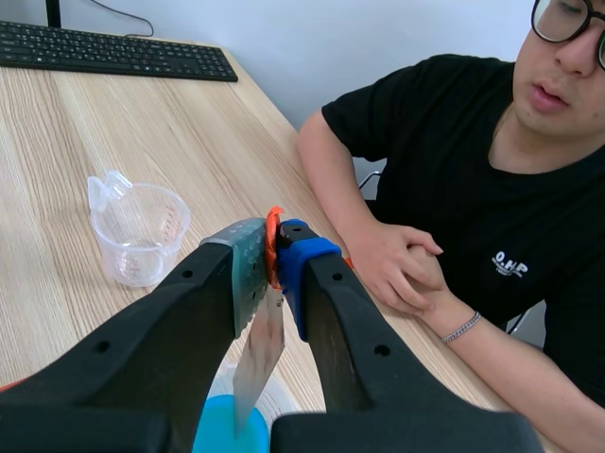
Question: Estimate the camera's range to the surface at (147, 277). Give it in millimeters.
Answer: Estimated at 408 mm.

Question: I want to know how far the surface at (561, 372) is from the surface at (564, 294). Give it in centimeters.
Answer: Straight line: 10.5 cm.

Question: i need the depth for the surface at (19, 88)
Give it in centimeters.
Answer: Approximately 55.4 cm.

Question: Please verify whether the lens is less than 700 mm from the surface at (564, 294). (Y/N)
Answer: Y.

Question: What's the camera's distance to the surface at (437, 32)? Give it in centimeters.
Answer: 80.7 cm.

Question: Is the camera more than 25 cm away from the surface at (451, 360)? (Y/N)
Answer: Y.

